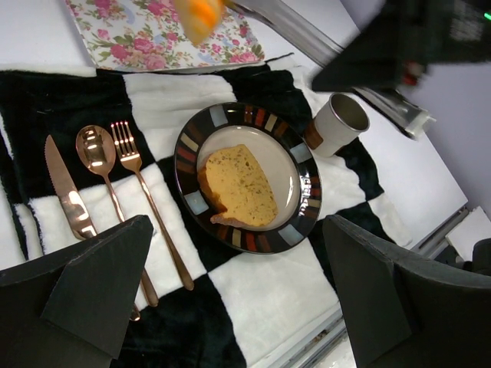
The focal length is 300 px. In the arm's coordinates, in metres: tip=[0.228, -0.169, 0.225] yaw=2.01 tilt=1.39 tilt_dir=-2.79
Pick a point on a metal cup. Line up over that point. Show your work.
Metal cup: pixel (323, 128)
Where the gripper would land: (158, 285)
Gap right in the picture ≈ 0.208 m
Gap up in the picture ≈ 0.240 m
Picture right, in the arm's axes = (cos(yaw), sin(yaw)) = (cos(2.01), sin(2.01)) = (-0.425, 0.905)
Picture up, in the arm's axes = (-sin(yaw), cos(yaw)) = (-0.905, -0.425)
Move = gap right × picture right + gap up × picture up = 0.208 × (-0.425, 0.905) + 0.240 × (-0.905, -0.425) = (-0.306, 0.086) m
New position = tip + move = (0.228, -0.169) + (-0.306, 0.086) = (-0.078, -0.083) m
Length of the move = √((-0.306)² + 0.086²) = 0.318 m
Lined up to begin with (within 0.02 m)? 0.318 ≥ 0.02, so no
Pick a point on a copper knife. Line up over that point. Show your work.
Copper knife: pixel (75, 211)
Where the gripper would land: (158, 285)
Gap right in the picture ≈ -0.094 m
Gap up in the picture ≈ 0.065 m
Picture right, in the arm's axes = (cos(yaw), sin(yaw)) = (cos(2.01), sin(2.01)) = (-0.425, 0.905)
Picture up, in the arm's axes = (-sin(yaw), cos(yaw)) = (-0.905, -0.425)
Move = gap right × picture right + gap up × picture up = -0.094 × (-0.425, 0.905) + 0.065 × (-0.905, -0.425) = (-0.019, -0.113) m
New position = tip + move = (0.228, -0.169) + (-0.019, -0.113) = (0.209, -0.282) m
Length of the move = √((-0.019)² + (-0.113)²) = 0.115 m
Lined up to begin with (within 0.02 m)? 0.115 ≥ 0.02, so no
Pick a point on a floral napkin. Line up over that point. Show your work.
Floral napkin: pixel (128, 34)
Where the gripper would land: (158, 285)
Gap right in the picture ≈ -0.091 m
Gap up in the picture ≈ 0.347 m
Picture right, in the arm's axes = (cos(yaw), sin(yaw)) = (cos(2.01), sin(2.01)) = (-0.425, 0.905)
Picture up, in the arm's axes = (-sin(yaw), cos(yaw)) = (-0.905, -0.425)
Move = gap right × picture right + gap up × picture up = -0.091 × (-0.425, 0.905) + 0.347 × (-0.905, -0.425) = (-0.275, -0.230) m
New position = tip + move = (0.228, -0.169) + (-0.275, -0.230) = (-0.047, -0.399) m
Length of the move = √((-0.275)² + (-0.230)²) = 0.359 m
Lined up to begin with (within 0.02 m)? 0.359 ≥ 0.02, so no
